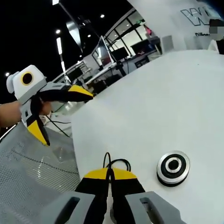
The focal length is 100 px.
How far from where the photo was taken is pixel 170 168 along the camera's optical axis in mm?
82

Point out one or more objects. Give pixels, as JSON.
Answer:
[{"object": "black ring strand", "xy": [116, 163]}]

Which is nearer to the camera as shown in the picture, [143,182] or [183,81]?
[143,182]

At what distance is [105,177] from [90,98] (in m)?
0.120

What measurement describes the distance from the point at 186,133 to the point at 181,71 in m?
0.321

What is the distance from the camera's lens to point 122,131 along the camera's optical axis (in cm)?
21.2

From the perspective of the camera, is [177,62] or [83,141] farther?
[177,62]

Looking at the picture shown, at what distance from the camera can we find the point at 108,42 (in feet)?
12.111

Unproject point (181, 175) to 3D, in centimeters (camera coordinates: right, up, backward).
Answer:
(7.5, -6.5, -6.9)

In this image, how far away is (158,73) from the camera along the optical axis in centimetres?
39.1

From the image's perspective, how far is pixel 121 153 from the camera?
163 mm

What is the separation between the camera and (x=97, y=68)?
180.62 inches

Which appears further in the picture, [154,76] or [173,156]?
[154,76]

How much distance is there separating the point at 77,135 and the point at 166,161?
0.283 metres

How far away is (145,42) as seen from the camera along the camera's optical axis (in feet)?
7.632

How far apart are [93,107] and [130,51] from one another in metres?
3.902

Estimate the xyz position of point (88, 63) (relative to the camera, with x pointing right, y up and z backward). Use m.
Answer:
(-1.166, 2.475, -4.453)

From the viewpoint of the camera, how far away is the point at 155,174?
0.101m
